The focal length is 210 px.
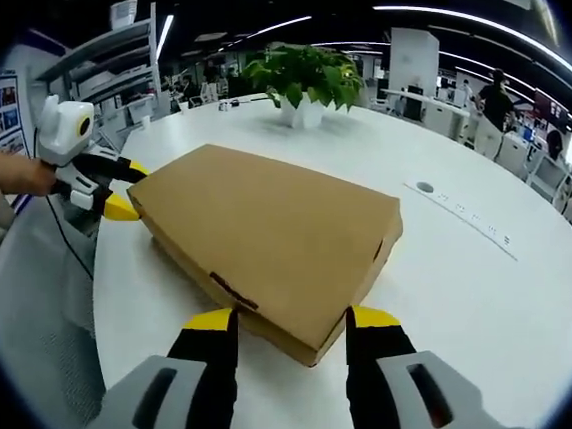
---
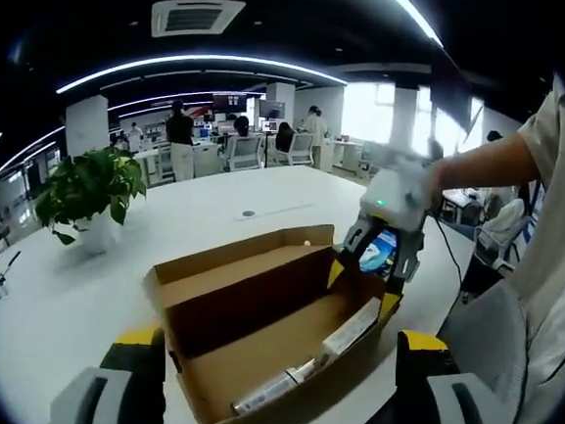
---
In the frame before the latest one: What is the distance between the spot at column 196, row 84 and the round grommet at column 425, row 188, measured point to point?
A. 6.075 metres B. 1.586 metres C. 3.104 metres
A. 6.075 metres
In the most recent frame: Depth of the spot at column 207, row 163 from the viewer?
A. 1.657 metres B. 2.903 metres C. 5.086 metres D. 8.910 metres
B. 2.903 metres
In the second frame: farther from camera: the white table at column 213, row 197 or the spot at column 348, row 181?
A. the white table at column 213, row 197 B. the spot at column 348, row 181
B. the spot at column 348, row 181
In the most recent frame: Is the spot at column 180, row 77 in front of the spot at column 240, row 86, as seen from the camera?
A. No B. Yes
B. Yes
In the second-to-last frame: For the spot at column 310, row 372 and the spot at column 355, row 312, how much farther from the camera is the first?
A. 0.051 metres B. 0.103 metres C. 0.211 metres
A. 0.051 metres
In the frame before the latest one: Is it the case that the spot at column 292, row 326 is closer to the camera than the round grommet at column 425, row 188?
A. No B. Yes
B. Yes
